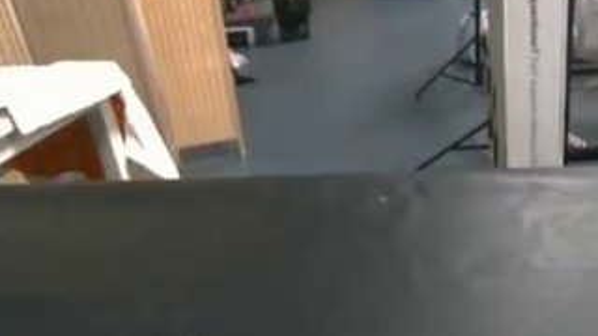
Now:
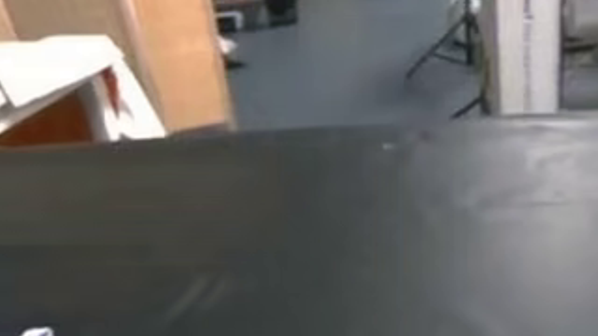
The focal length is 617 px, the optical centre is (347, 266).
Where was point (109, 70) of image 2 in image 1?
[117, 95]
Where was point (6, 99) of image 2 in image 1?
[13, 127]
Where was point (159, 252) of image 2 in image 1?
[154, 309]
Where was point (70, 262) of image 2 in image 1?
[65, 315]
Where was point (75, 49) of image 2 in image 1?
[84, 75]
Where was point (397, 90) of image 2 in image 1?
[406, 109]
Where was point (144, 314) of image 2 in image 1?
out of view
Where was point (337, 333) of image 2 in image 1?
out of view
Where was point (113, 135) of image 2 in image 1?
[119, 160]
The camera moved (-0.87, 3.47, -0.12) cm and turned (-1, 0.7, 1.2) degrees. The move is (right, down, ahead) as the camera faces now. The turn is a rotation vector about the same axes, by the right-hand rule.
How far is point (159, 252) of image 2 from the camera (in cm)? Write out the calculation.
Match in image 1: (154, 309)
Lens distortion: small
With the camera's turn undone = (154, 309) rotated by (1, -0.7, -1.2) degrees = (147, 302)
Shift in y = 302 - 252 = 50 px
Pixels from centre = 302 - 266 = 36 px
Depth = (focal length · move down - pixels from centre · move ahead) / shift = (617 · 3.47 - 36 · (-0.12)) / 50 = (2140.99 - (-4.32)) / 50 = 2145.31 / 50 = 42.9 cm
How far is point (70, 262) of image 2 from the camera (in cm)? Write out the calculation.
Match in image 1: (65, 315)
Lens distortion: small
With the camera's turn undone = (65, 315) rotated by (1, -0.7, -1.2) degrees = (57, 310)
Shift in y = 310 - 262 = 48 px
Pixels from centre = 310 - 266 = 44 px
Depth = (focal length · move down - pixels from centre · move ahead) / shift = (617 · 3.47 - 44 · (-0.12)) / 48 = (2140.99 - (-5.28)) / 48 = 2146.27 / 48 = 44.7 cm
